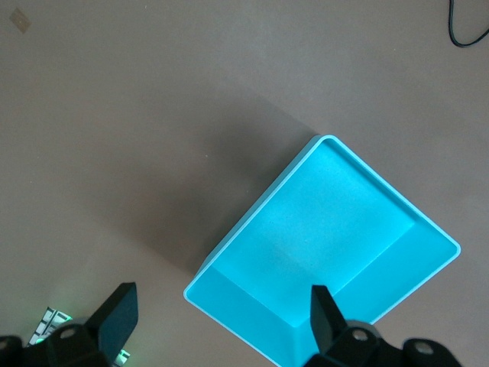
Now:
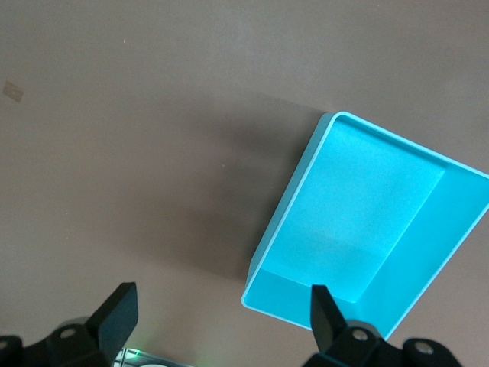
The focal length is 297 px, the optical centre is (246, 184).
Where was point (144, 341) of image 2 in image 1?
[77, 309]
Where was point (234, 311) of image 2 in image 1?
[175, 303]
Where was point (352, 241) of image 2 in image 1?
[309, 266]
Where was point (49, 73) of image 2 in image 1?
[62, 14]
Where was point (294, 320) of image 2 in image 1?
[230, 326]
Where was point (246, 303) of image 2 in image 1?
[187, 296]
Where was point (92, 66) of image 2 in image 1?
[107, 20]
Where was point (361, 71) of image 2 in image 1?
[362, 105]
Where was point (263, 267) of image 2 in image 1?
[214, 266]
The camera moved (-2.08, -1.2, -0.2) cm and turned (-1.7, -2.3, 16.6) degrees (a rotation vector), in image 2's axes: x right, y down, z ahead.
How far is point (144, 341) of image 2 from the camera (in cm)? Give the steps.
Match in image 1: (77, 309)
Lens distortion: small
Corrected for the turn = (77, 309) rotated by (1.7, 2.3, -16.6) degrees = (134, 336)
Disparity in x = 134 - 144 = -10 px
Pixels from centre = 134 - 246 = -112 px
Depth = (focal length × move right - pixels from centre × move ahead) / disparity = (297 × (-2.08) - (-112) × (-0.2)) / (-10) = (-617.76 - 22.4) / (-10) = -640.16 / (-10) = 64.0 cm
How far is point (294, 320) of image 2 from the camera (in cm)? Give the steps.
Match in image 1: (230, 326)
Lens distortion: small
Corrected for the turn = (230, 326) rotated by (1.7, 2.3, -16.6) degrees = (281, 313)
Disparity in x = 281 - 294 = -13 px
Pixels from centre = 281 - 246 = 35 px
Depth = (focal length × move right - pixels from centre × move ahead) / disparity = (297 × (-2.08) - 35 × (-0.2)) / (-13) = (-617.76 - (-7)) / (-13) = -610.76 / (-13) = 47.0 cm
